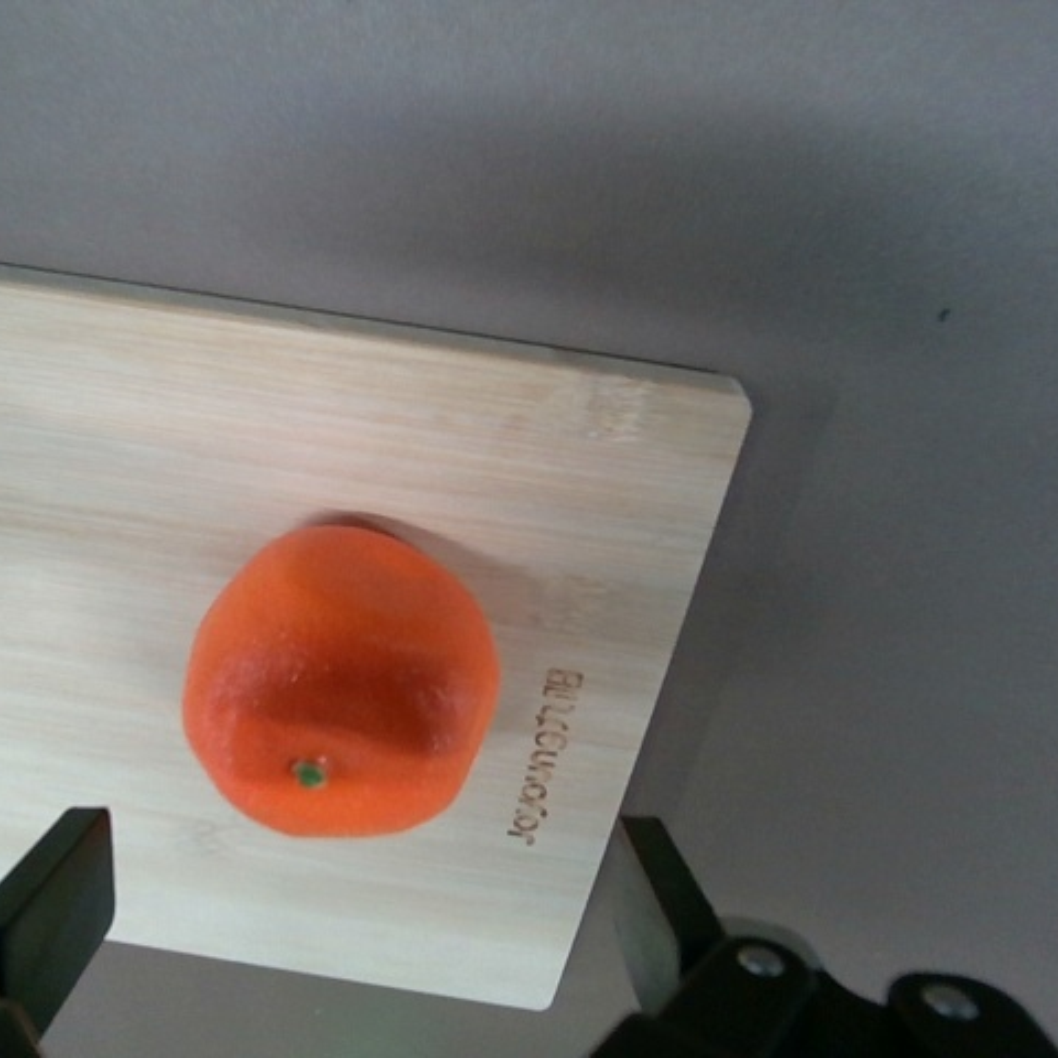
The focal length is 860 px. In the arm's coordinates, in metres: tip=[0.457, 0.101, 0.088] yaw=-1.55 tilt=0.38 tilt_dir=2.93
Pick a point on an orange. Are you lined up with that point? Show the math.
Orange: pixel (340, 693)
Where the gripper would land: (381, 772)
Error right in the image ≈ -0.009 m
Error up in the image ≈ 0.019 m
Image right, in the arm's axes = (cos(yaw), sin(yaw)) = (cos(-1.55), sin(-1.55)) = (0.021, -1.000)
Image up, in the arm's axes = (-sin(yaw), cos(yaw)) = (1.000, 0.021)
Move = error right * image right + error up * image up = -0.009 * (0.021, -1.000) + 0.019 * (1.000, 0.021) = (0.019, 0.009) m
New position = tip + move = (0.457, 0.101) + (0.019, 0.009) = (0.476, 0.110) m
Length of the move = sqrt(0.019^2 + 0.009^2) = 0.021 m
Lined up (within 0.02 m)? 0.021 >= 0.02, so no
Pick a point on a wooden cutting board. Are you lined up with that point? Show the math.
Wooden cutting board: pixel (7, 474)
Where the gripper would land: (381, 772)
Error right in the image ≈ -0.104 m
Error up in the image ≈ 0.047 m
Image right, in the arm's axes = (cos(yaw), sin(yaw)) = (cos(-1.55), sin(-1.55)) = (0.021, -1.000)
Image up, in the arm's axes = (-sin(yaw), cos(yaw)) = (1.000, 0.021)
Move = error right * image right + error up * image up = -0.104 * (0.021, -1.000) + 0.047 * (1.000, 0.021) = (0.045, 0.105) m
New position = tip + move = (0.457, 0.101) + (0.045, 0.105) = (0.502, 0.206) m
Length of the move = sqrt(0.045^2 + 0.105^2) = 0.114 m
Lined up (within 0.02 m)? 0.114 >= 0.02, so no
